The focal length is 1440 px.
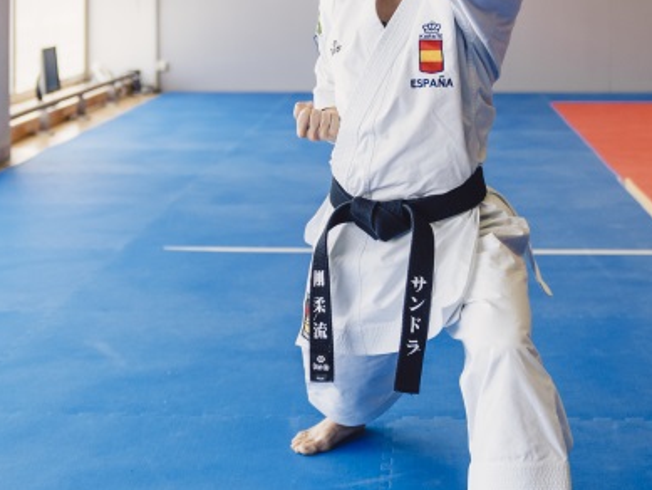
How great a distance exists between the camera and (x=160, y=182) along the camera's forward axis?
7.96 meters

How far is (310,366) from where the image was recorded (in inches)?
118

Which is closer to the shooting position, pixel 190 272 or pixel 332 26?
pixel 332 26

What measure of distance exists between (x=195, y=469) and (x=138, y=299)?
1.82 m

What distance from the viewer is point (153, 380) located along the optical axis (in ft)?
13.4

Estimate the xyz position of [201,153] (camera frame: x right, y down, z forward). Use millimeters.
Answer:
(-789, -582, 9183)

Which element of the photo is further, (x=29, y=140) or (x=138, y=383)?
(x=29, y=140)

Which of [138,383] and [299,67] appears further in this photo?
[299,67]

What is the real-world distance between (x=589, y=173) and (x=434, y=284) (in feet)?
18.4

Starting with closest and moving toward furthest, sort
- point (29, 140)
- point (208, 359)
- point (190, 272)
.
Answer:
point (208, 359), point (190, 272), point (29, 140)

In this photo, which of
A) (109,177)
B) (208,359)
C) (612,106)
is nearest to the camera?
(208,359)

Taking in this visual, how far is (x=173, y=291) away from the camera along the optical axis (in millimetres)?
5237

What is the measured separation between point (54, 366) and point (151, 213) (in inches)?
107

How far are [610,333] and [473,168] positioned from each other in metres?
1.98

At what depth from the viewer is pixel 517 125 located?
35.3 feet

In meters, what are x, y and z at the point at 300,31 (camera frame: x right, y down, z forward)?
(-0.24, -2.03, 13.67)

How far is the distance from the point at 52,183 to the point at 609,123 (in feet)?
15.4

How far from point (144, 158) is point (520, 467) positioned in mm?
6691

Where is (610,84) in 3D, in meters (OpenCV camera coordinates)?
(2.71, -1.52, 13.57)

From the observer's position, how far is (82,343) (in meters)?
4.51

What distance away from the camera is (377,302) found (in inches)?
113

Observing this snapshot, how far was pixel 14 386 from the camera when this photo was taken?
159 inches

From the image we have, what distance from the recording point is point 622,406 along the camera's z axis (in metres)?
3.82
